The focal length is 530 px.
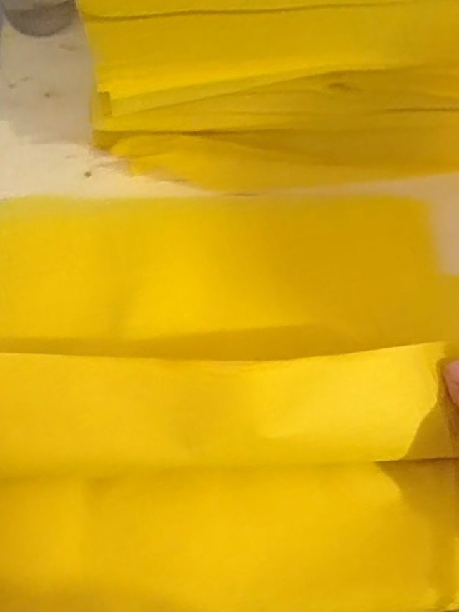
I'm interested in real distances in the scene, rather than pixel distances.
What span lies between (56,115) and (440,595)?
0.492 meters

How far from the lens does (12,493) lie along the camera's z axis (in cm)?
31.9

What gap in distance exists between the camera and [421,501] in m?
0.349

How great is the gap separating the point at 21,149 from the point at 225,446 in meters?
0.342

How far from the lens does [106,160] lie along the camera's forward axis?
490 millimetres

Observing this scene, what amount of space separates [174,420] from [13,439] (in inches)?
4.28

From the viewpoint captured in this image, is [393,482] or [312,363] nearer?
[312,363]

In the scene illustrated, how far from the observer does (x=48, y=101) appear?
516mm

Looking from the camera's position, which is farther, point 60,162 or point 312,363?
point 60,162

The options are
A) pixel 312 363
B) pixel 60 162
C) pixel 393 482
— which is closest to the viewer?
pixel 312 363

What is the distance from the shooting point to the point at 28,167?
0.480 metres

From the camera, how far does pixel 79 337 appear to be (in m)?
0.378

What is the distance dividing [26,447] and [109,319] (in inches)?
4.39

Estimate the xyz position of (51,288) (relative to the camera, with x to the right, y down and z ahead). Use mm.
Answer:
(-137, -12, 402)

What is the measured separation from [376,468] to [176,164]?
298mm

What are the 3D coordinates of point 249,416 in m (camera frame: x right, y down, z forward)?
(0.011, 0.066, 0.309)

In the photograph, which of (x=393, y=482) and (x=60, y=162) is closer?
(x=393, y=482)

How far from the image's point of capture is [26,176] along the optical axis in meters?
0.474

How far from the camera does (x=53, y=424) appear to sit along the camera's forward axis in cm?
32.7

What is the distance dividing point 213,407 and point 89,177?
27.3 centimetres

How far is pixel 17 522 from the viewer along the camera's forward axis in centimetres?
31.5

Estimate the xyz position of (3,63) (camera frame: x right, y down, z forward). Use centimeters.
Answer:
(-22.6, -23.9, 54.0)

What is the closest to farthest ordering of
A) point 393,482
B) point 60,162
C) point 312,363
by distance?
point 312,363 < point 393,482 < point 60,162
